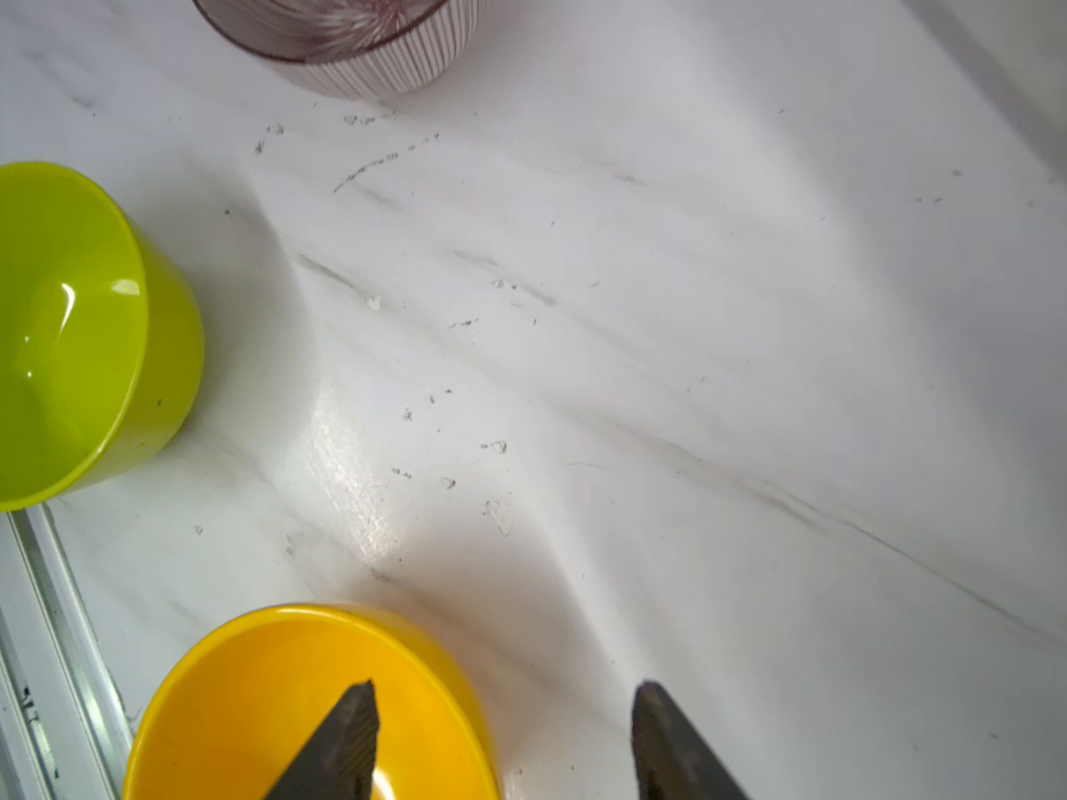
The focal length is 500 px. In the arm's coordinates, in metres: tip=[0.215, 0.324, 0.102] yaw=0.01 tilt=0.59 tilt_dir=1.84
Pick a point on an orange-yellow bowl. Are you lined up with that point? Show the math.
Orange-yellow bowl: pixel (255, 688)
Where the gripper would land: (535, 598)
Offset right in the picture ≈ -0.093 m
Offset up in the picture ≈ -0.025 m
Picture right, in the arm's axes = (cos(yaw), sin(yaw)) = (cos(0.01), sin(0.01)) = (1.000, 0.010)
Picture up, in the arm's axes = (-sin(yaw), cos(yaw)) = (-0.010, 1.000)
Move = offset right · picture right + offset up · picture up = -0.093 · (1.000, 0.010) + (-0.025) · (-0.010, 1.000) = (-0.093, -0.026) m
Goal = tip + move = (0.215, 0.324) + (-0.093, -0.026) = (0.122, 0.298) m
Length of the move = √((-0.093)² + (-0.026)²) = 0.097 m
Lined up (within 0.02 m)? 0.097 ≥ 0.02, so no
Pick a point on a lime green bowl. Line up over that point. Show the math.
Lime green bowl: pixel (40, 332)
Where the gripper would land: (535, 598)
Offset right in the picture ≈ -0.214 m
Offset up in the picture ≈ 0.101 m
Picture right, in the arm's axes = (cos(yaw), sin(yaw)) = (cos(0.01), sin(0.01)) = (1.000, 0.010)
Picture up, in the arm's axes = (-sin(yaw), cos(yaw)) = (-0.010, 1.000)
Move = offset right · picture right + offset up · picture up = -0.214 · (1.000, 0.010) + 0.101 · (-0.010, 1.000) = (-0.215, 0.099) m
Goal = tip + move = (0.215, 0.324) + (-0.215, 0.099) = (0.000, 0.423) m
Length of the move = √((-0.215)² + 0.099²) = 0.237 m
Lined up before the move (within 0.02 m)? 0.237 ≥ 0.02, so no
